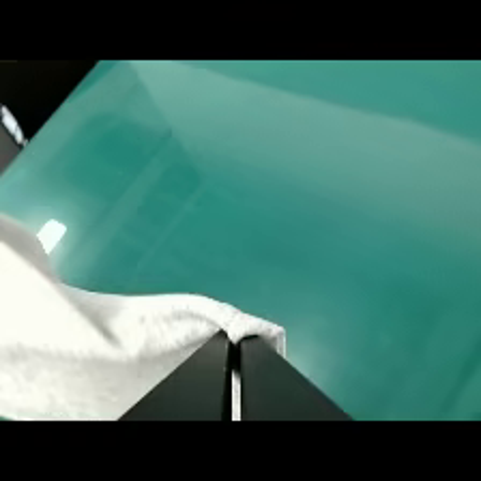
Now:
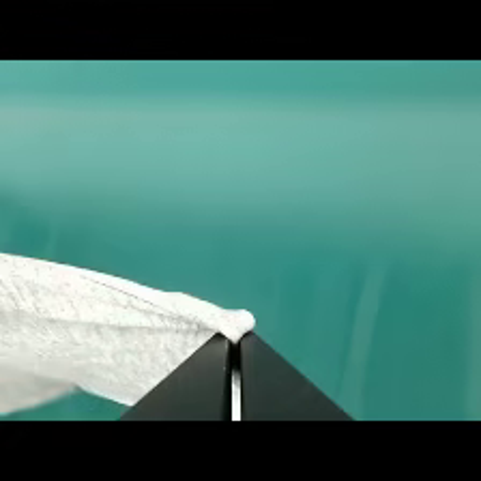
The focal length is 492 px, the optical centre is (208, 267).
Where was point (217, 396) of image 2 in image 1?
on the gripper
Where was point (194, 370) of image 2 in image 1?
on the gripper
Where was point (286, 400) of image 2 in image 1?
on the gripper
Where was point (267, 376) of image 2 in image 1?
on the gripper
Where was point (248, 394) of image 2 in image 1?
on the gripper
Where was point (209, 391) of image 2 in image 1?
on the gripper
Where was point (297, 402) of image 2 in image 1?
on the gripper
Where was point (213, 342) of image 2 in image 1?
on the gripper
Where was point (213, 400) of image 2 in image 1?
on the gripper
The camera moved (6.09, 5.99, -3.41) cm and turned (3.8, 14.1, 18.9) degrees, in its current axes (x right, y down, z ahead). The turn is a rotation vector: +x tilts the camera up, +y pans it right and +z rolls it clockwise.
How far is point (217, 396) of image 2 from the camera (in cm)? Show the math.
Match in image 1: it moves with the camera, so can't triangulate
Depth: about 11.9 cm
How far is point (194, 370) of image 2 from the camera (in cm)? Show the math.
Match in image 1: it moves with the camera, so can't triangulate
Depth: about 12.9 cm
